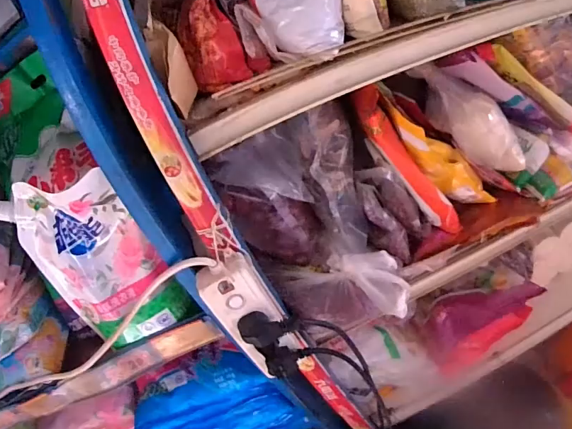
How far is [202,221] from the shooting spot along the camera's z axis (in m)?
0.423

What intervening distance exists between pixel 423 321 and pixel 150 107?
0.629 meters

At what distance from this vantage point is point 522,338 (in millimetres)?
734

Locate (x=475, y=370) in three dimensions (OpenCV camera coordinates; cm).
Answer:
(34.3, 30.4, 74.0)

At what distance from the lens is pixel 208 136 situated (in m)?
0.399

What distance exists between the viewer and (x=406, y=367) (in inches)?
29.14

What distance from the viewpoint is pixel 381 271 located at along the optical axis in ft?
1.592

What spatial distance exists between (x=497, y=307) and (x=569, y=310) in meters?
0.184

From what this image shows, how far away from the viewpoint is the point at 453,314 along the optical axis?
0.706 meters

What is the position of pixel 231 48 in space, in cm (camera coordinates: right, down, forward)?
(-6.0, -15.6, 40.2)

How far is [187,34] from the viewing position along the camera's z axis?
398 millimetres

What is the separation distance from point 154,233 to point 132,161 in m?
0.072

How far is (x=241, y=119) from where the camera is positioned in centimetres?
39.4

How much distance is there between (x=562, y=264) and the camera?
78.9 cm

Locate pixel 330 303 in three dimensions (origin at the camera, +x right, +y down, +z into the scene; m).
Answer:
(0.050, 0.105, 0.512)
